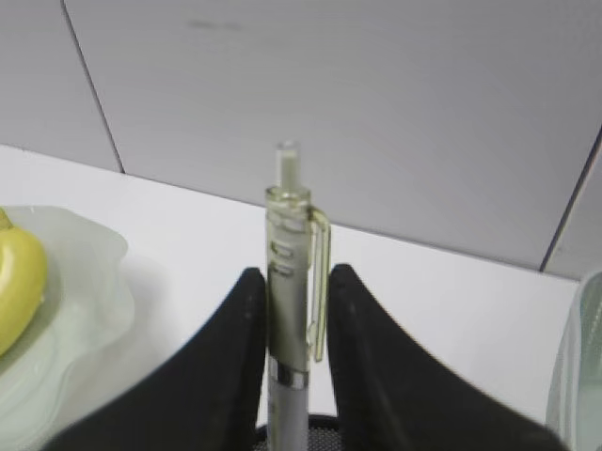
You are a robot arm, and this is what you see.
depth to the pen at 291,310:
0.121 m.
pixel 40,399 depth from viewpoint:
0.254 m.
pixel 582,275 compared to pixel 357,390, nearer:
Pixel 357,390.
